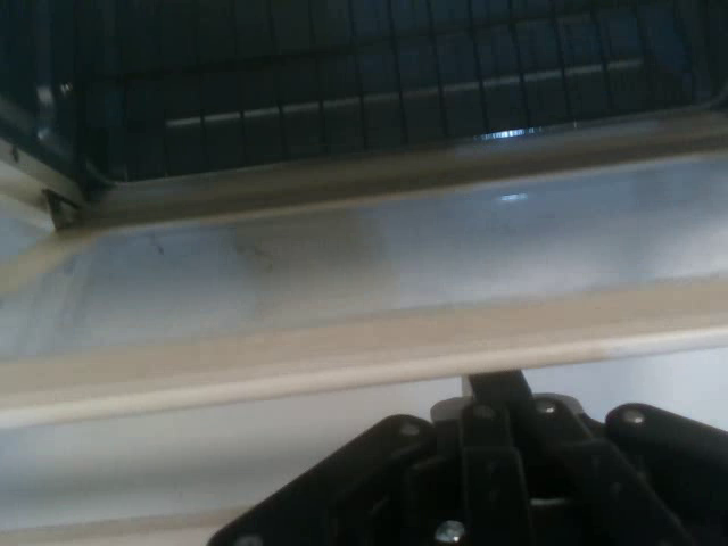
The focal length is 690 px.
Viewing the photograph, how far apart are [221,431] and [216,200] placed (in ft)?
0.460

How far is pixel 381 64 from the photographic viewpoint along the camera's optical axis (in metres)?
0.434

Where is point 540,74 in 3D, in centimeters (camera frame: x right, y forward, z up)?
(10.9, 42.8, 12.2)

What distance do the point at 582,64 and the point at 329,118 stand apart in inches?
6.29

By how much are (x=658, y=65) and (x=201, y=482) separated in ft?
1.229

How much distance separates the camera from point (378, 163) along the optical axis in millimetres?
416

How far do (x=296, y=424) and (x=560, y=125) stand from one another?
0.243 metres

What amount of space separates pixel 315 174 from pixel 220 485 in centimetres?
19.5

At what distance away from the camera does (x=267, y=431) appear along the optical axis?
41.7 centimetres

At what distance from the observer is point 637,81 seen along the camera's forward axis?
0.423 meters

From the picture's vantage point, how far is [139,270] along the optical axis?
1.404 feet

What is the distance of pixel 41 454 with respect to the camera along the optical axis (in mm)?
422

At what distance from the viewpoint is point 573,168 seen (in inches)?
16.46

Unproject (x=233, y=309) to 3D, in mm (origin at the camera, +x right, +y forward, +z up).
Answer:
(-81, 428, -24)

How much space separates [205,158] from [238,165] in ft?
0.069

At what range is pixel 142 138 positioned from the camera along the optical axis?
0.432 m

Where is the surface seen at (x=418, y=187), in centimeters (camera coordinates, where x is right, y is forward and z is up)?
(3.3, 42.0, 5.2)

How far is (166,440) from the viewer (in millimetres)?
420
